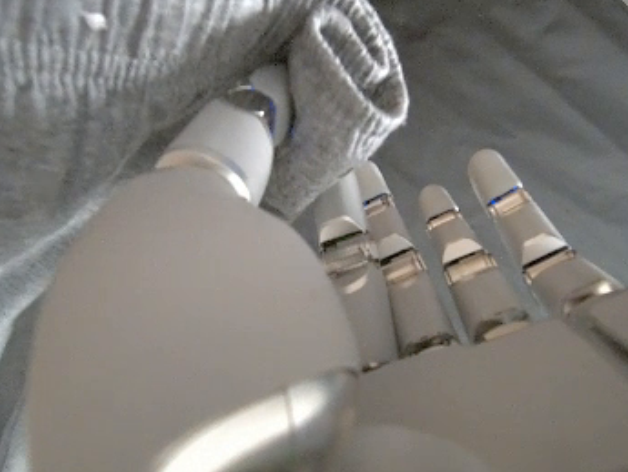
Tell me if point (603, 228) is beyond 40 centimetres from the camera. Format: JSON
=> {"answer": true}
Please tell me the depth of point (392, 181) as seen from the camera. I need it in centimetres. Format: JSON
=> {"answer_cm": 58}
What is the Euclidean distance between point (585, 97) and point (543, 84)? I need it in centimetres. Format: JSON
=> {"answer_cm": 6}
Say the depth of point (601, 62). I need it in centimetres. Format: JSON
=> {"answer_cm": 60}
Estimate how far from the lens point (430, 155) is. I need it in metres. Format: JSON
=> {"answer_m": 0.59}
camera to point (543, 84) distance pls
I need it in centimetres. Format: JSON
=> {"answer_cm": 60}
